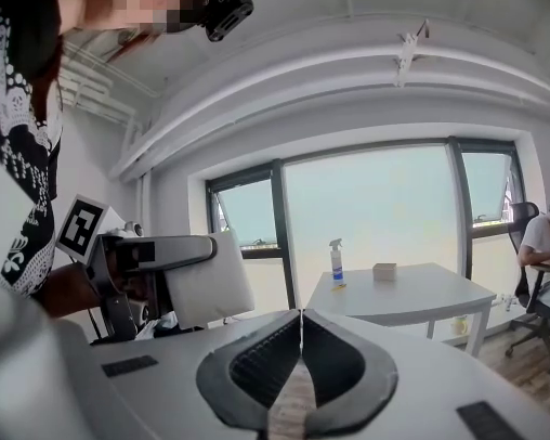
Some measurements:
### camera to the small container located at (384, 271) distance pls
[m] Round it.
0.70 meters.

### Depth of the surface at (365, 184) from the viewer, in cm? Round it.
128 centimeters.

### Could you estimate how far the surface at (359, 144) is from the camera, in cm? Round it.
124 centimeters.

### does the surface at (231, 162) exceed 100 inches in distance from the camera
No.

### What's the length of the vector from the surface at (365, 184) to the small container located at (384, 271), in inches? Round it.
33 inches.

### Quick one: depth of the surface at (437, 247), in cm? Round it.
98 centimeters.

